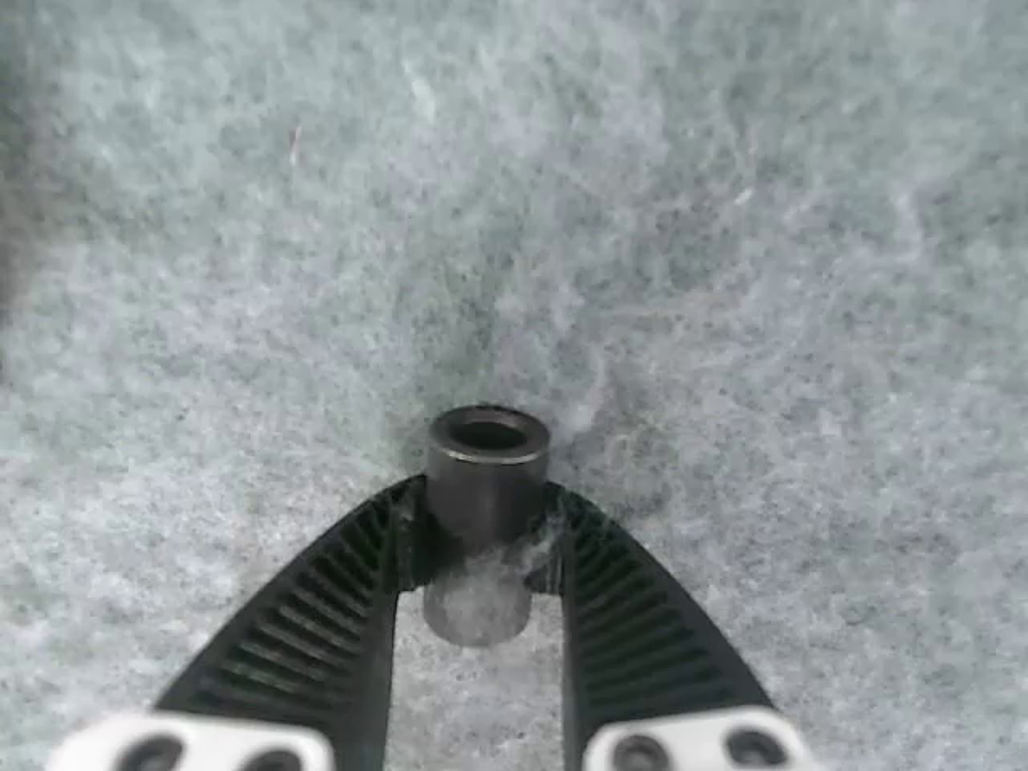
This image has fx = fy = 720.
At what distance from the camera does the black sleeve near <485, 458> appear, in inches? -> 4.0 in.
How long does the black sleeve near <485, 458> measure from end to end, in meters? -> 0.039 m.
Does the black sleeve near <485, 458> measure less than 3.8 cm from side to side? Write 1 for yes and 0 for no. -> 1
